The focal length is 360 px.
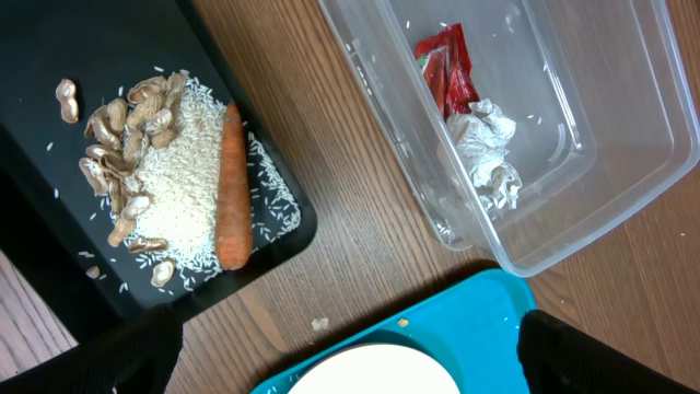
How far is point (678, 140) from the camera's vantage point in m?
0.26

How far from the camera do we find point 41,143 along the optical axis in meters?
0.26

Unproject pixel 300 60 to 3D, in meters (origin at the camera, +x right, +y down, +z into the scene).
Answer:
(-0.043, -0.113, 0.290)

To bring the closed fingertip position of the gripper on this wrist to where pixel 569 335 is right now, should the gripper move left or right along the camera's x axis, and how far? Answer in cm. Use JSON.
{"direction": "right", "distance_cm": 4.8}

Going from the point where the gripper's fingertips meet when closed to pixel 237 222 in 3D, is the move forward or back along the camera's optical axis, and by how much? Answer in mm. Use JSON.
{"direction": "forward", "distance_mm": 170}

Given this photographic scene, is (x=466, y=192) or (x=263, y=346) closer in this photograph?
(x=466, y=192)

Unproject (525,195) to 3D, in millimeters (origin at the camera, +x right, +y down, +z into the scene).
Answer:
(171, -3, 350)

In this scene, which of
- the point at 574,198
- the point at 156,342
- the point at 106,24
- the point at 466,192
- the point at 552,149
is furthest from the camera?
the point at 552,149

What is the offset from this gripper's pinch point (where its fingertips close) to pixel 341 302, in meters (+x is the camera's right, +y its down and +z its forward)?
(-0.009, 0.061, 0.229)

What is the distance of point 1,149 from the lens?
0.25 m

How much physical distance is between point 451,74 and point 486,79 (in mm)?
54

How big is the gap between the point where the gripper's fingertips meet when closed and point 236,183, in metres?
0.20

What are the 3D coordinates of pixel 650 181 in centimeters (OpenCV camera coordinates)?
(22.1, -1.3, 26.1)

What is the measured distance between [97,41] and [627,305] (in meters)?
0.57

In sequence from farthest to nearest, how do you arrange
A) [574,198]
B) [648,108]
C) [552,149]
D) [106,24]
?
1. [552,149]
2. [574,198]
3. [648,108]
4. [106,24]

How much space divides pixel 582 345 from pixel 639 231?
0.42 m

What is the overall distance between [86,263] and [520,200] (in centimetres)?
38.0

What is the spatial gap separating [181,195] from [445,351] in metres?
0.28

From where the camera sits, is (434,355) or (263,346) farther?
(434,355)

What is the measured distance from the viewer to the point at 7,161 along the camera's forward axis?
0.823 feet

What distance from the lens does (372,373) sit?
32.4 cm

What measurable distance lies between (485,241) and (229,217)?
18.5 cm

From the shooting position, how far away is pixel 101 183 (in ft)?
0.85

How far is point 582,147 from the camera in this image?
353 millimetres

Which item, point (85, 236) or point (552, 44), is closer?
point (85, 236)

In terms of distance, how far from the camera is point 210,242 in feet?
0.93

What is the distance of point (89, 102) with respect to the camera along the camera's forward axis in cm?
25.7
